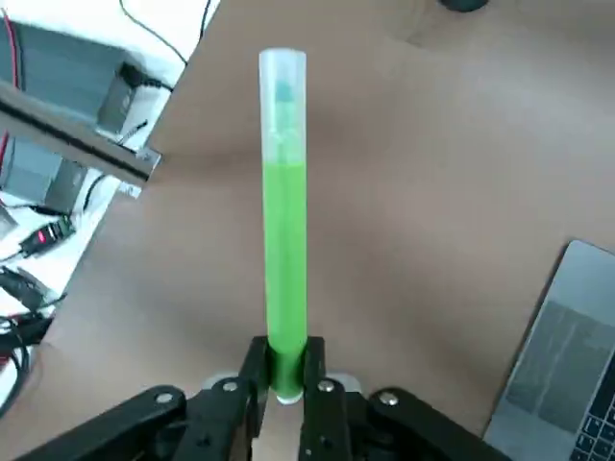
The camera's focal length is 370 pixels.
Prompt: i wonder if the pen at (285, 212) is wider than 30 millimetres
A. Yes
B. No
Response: B

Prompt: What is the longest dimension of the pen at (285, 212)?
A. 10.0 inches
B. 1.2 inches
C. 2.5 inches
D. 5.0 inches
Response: D

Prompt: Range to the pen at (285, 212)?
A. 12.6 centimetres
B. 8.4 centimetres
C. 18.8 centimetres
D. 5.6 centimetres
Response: A

